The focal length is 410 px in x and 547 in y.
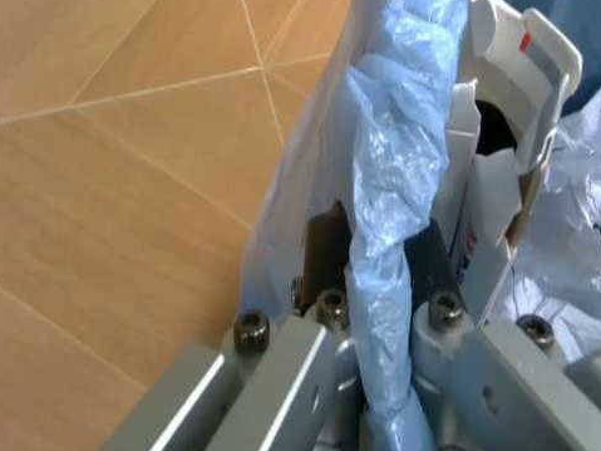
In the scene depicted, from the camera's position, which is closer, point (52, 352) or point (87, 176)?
point (52, 352)

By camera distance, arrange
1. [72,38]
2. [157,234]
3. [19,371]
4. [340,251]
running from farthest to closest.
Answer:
1. [72,38]
2. [157,234]
3. [19,371]
4. [340,251]

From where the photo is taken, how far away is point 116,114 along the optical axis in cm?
43.9

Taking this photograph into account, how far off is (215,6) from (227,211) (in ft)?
0.716

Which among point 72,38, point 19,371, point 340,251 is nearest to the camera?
point 340,251

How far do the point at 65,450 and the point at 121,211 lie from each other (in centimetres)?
15.7

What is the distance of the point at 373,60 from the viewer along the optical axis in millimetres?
101

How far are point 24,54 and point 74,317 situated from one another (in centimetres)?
23.9

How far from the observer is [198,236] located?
403mm

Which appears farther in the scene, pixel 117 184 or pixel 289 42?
pixel 289 42

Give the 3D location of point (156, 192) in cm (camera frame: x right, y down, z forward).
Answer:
(-14.1, -2.5, 41.3)

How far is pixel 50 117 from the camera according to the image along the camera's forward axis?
1.410 ft

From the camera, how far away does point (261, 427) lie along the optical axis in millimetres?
67

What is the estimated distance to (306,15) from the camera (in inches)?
20.66

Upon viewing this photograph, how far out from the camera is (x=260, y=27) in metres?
0.508

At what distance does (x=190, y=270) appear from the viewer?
0.390 meters

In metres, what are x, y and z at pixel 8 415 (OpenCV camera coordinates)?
(-0.223, 0.109, 0.333)

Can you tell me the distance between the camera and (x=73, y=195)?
15.83 inches

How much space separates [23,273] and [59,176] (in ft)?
0.248

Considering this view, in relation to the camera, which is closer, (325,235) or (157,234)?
(325,235)

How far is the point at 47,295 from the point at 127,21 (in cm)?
25.3

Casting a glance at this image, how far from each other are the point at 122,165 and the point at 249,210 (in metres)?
0.130

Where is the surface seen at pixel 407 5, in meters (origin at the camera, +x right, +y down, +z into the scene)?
(0.028, -0.042, 0.101)
